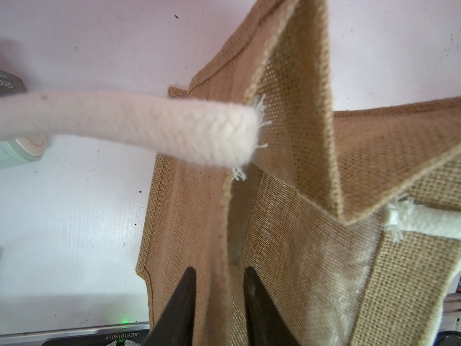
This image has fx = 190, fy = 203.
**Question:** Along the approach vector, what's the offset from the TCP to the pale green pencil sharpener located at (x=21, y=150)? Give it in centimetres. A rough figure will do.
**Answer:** about 11 centimetres

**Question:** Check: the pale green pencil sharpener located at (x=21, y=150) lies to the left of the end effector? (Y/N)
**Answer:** Y

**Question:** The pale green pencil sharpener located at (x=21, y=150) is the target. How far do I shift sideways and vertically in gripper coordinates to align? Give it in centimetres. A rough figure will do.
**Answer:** left 19 centimetres, then up 2 centimetres

